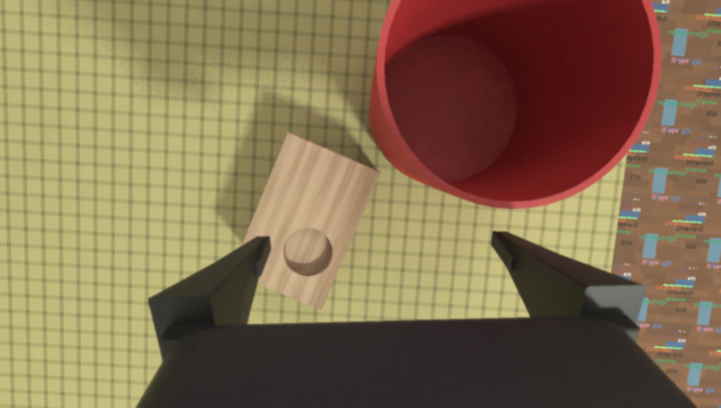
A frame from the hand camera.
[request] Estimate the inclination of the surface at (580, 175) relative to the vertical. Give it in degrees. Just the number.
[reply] 0
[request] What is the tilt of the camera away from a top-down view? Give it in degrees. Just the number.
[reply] 6
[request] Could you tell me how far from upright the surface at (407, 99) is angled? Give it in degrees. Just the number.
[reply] 90
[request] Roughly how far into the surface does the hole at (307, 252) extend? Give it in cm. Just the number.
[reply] 0.8
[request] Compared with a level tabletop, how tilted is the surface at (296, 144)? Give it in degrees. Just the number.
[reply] 0
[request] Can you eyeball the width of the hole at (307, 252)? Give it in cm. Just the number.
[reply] 2.6
